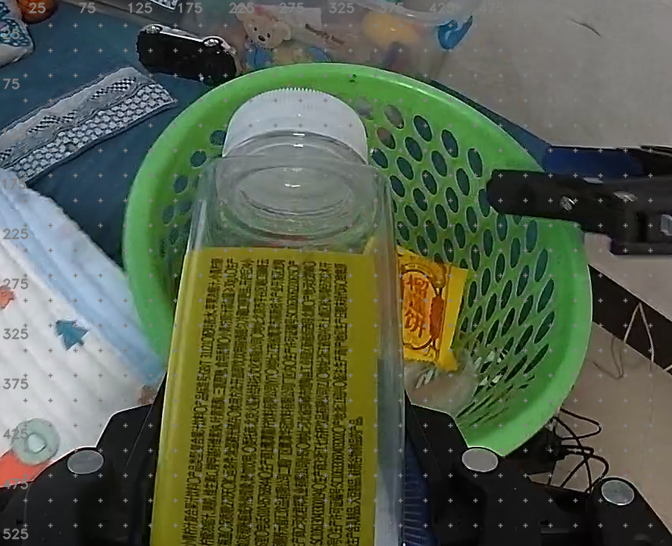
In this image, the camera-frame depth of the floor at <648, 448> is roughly 92.9 cm.
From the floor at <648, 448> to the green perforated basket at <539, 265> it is 98.3 cm.
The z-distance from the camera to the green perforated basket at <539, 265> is 30.1 cm.
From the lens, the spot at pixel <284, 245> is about 9.5 cm away.
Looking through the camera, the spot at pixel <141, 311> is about 19.8 cm away.
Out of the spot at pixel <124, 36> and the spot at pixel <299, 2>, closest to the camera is the spot at pixel <299, 2>.
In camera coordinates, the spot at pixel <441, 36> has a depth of 59.5 cm.
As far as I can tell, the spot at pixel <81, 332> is 19.2 cm from the camera.
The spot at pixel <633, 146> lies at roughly 75.8 cm from the camera.
